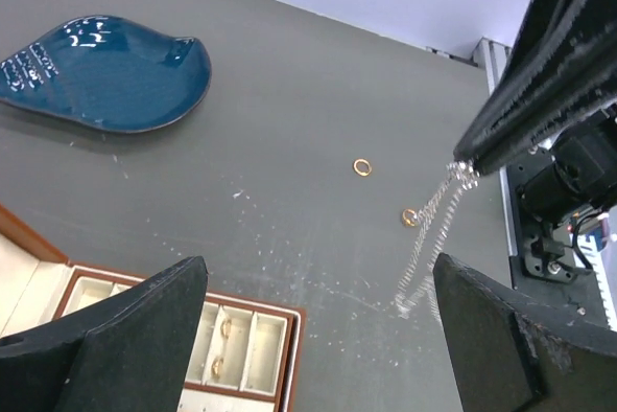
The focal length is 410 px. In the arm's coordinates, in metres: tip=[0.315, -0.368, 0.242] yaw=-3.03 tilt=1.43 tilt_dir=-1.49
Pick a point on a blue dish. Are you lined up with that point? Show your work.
Blue dish: pixel (102, 72)
Spot straight below the gripper: (266, 363)
Error right in the image ≈ -0.188 m
Error up in the image ≈ 0.279 m
Image right, in the arm's axes = (cos(yaw), sin(yaw)) = (cos(-3.03), sin(-3.03)) = (-0.994, -0.111)
Image up, in the arm's axes = (-sin(yaw), cos(yaw)) = (0.111, -0.994)
Move = error right * image right + error up * image up = -0.188 * (-0.994, -0.111) + 0.279 * (0.111, -0.994) = (0.218, -0.256) m
New position = tip + move = (0.315, -0.368) + (0.218, -0.256) = (0.533, -0.624) m
Length of the move = sqrt(0.218^2 + (-0.256)^2) = 0.336 m
Lined up (within 0.02 m)? 0.336 >= 0.02, so no
